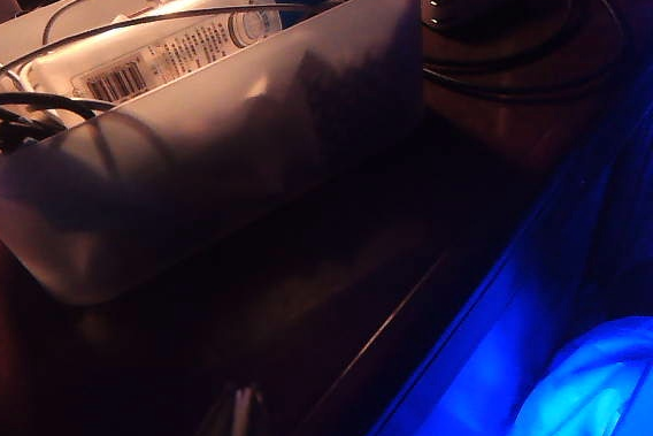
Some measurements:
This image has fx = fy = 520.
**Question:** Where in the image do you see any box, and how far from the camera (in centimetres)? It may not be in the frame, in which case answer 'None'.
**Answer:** column 262, row 135, 23.0 centimeters

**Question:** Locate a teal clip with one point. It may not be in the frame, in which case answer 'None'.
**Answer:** None

